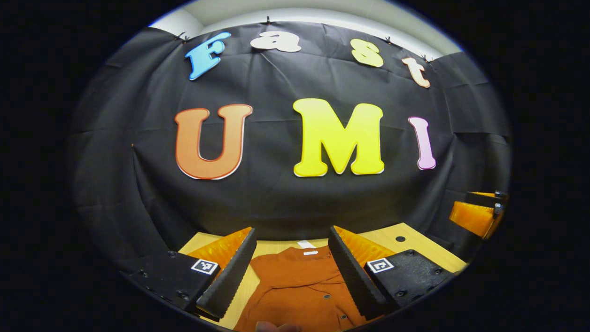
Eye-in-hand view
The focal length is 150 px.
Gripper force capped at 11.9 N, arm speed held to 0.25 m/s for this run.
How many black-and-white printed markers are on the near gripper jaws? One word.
Two
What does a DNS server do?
Translates domain names to IP addresses
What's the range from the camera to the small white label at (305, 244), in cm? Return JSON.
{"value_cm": 52.8}
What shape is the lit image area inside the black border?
It's roughly an oval.
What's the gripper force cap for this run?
The gripper force cap is 11.9 N.
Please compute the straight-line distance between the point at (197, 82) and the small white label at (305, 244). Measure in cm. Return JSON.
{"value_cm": 88.7}
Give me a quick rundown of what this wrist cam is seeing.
A rust-colored garment with buttons lies on a light wood table, with orange and black gripper jaws on either side. Behind it hangs a black cloth with colorful cutout letters on it.
